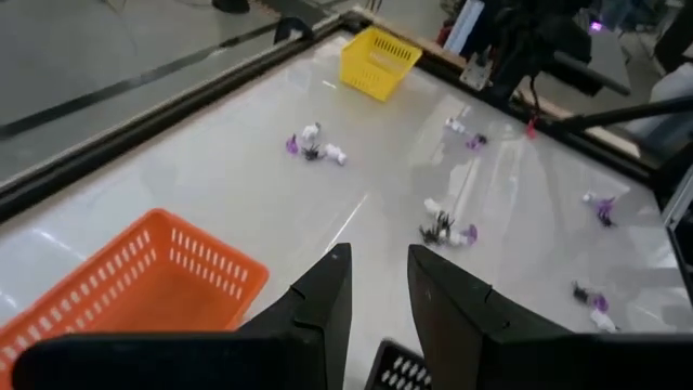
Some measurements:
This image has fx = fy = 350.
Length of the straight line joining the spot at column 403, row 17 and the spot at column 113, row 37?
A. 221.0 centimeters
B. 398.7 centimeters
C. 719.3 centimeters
A.

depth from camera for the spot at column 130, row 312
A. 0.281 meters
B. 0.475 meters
A.

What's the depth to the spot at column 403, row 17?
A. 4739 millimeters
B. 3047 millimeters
B.

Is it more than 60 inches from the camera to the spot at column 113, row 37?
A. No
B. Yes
B.

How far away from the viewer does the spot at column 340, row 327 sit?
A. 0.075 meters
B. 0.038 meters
A.

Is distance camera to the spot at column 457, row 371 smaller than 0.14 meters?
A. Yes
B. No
A.

